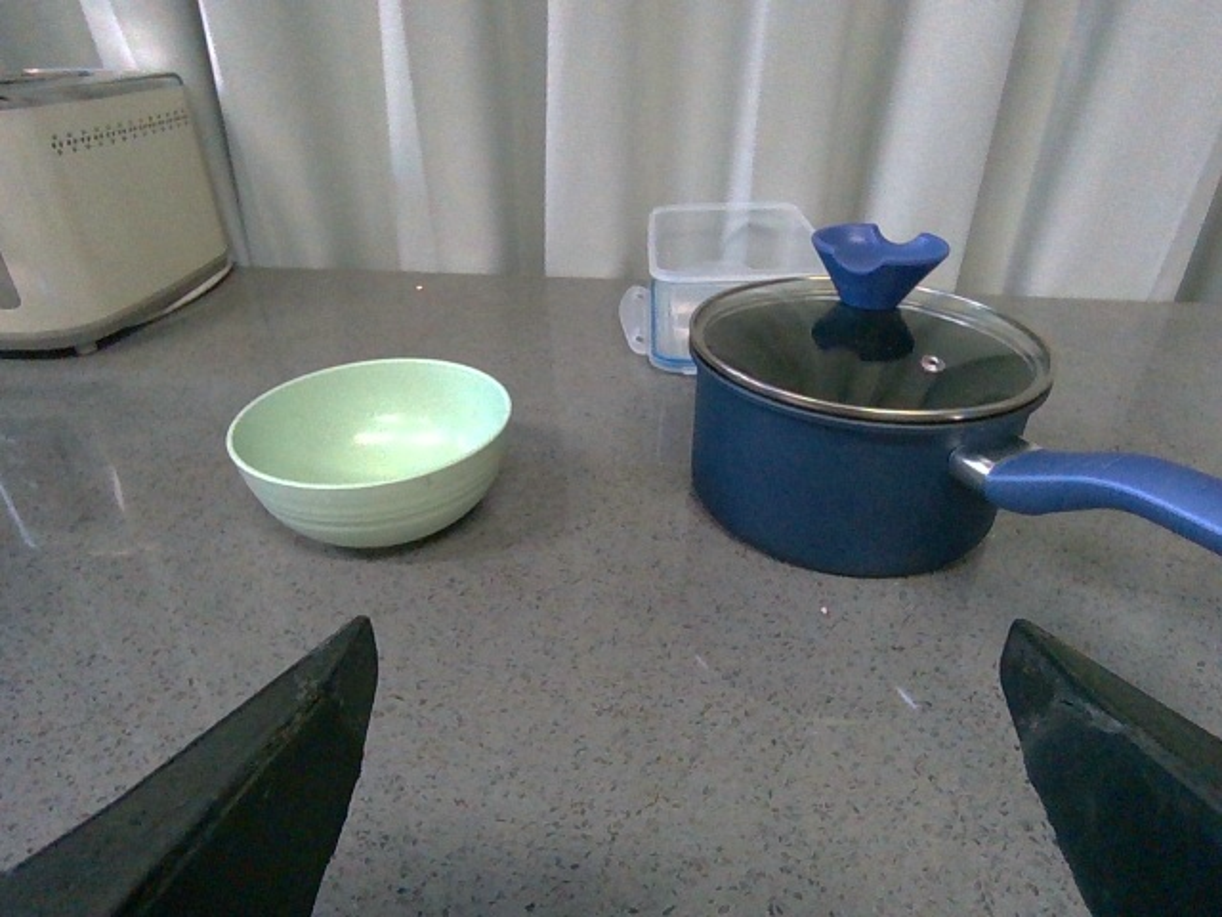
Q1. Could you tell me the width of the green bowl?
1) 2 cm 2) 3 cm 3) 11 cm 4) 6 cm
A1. 3) 11 cm

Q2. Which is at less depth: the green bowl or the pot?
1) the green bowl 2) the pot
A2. 2) the pot

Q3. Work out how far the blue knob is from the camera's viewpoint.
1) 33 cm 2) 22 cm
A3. 1) 33 cm

